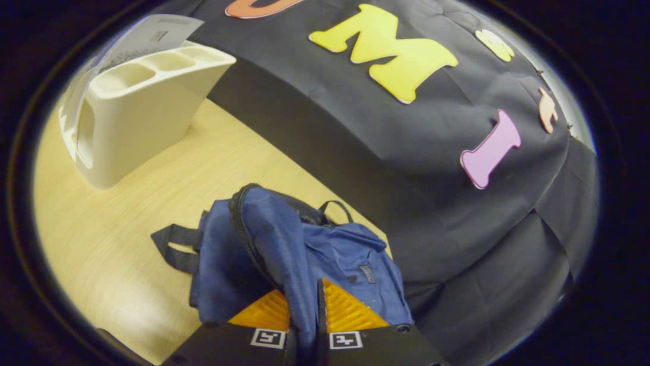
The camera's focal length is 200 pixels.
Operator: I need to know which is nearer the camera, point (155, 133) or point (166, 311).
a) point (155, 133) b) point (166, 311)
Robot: b
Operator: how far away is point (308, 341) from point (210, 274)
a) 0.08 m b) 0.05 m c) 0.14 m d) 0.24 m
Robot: c
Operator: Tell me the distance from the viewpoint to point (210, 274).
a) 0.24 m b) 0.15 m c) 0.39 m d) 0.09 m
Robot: b
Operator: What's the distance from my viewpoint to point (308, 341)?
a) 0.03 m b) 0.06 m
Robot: b
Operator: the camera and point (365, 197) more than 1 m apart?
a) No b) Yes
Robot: a
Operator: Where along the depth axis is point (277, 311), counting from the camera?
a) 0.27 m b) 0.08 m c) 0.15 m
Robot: b
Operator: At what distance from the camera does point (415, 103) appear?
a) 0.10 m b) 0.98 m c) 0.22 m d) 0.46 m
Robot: d
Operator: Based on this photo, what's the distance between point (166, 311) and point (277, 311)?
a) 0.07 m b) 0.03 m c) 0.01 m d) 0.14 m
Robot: d
